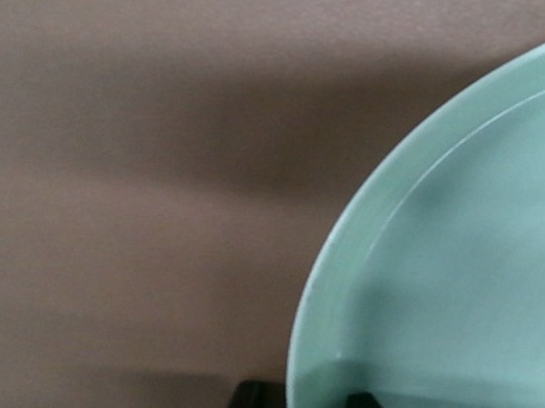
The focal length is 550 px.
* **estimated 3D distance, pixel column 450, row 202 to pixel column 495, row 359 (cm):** 4.2
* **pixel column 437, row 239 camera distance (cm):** 12.2
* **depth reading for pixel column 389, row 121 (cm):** 12.2
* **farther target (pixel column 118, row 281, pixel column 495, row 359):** pixel column 118, row 281
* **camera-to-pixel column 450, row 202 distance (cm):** 11.9
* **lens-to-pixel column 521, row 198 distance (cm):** 11.6
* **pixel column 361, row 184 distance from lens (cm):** 12.8
